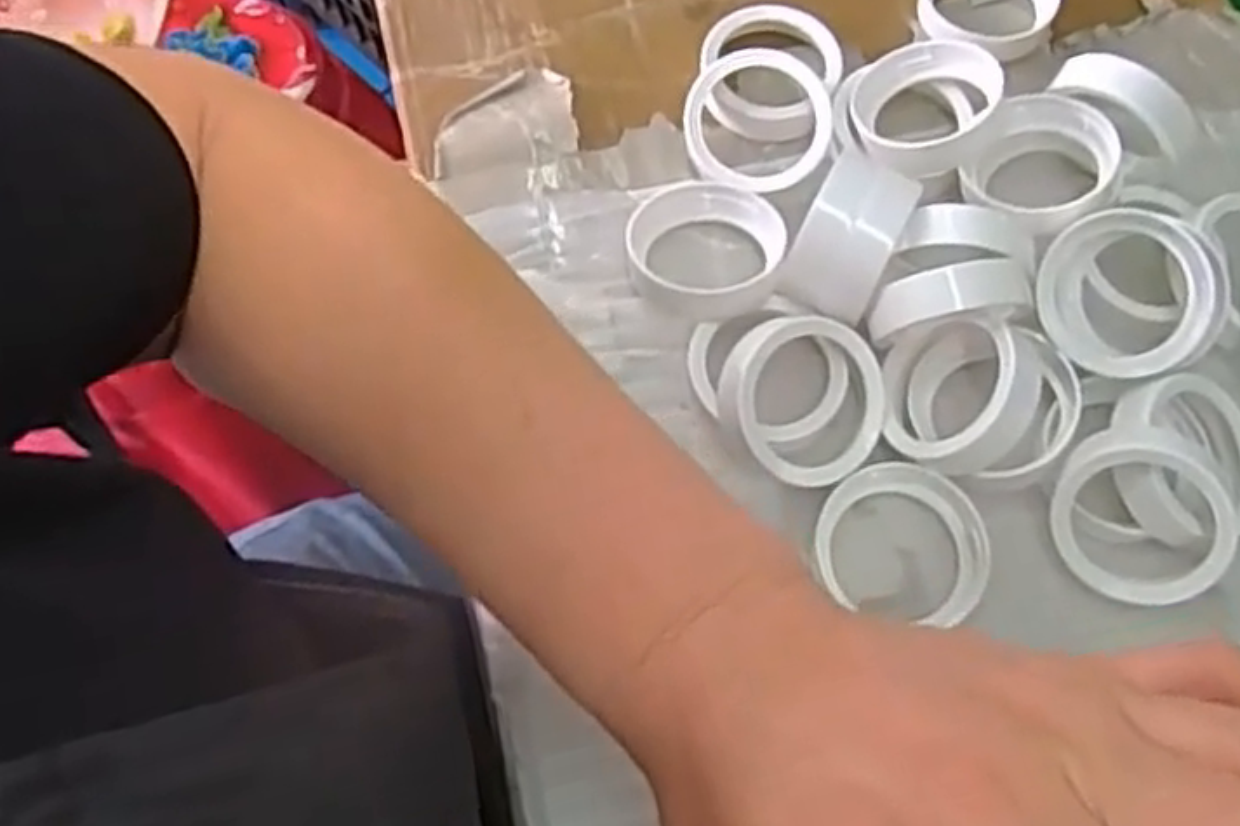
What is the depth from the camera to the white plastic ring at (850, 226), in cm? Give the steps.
Edge pixels: (883, 164), (814, 311)
True span across the view ≈ 5.3 cm
Apparent span = √((883 - 814)² + (311 - 164)²) = 162 px
Focal length ≈ 1180 px
Distance from the camera = focal length · true span / apparent span = 1180 · 5.3 / 162 = 38.6 cm
